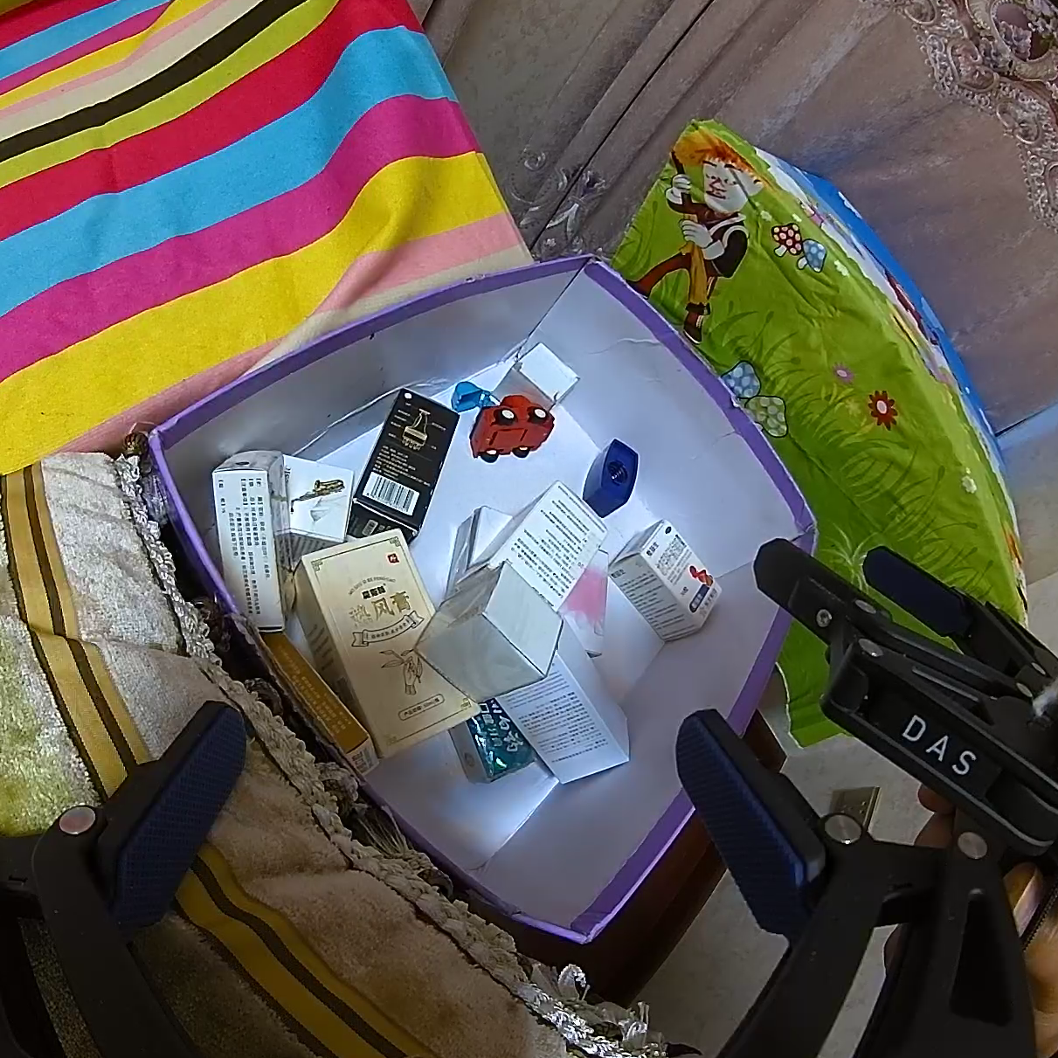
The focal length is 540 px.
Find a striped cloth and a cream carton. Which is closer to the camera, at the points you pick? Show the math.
Striped cloth: pixel (76, 168), depth ≈ 19.0 cm
Cream carton: pixel (377, 641), depth ≈ 22.8 cm
Compare the depths: 19.0 < 22.8
Closer to the camera: striped cloth
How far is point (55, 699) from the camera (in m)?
0.081
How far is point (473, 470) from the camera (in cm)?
34.3
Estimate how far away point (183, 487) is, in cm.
19.1
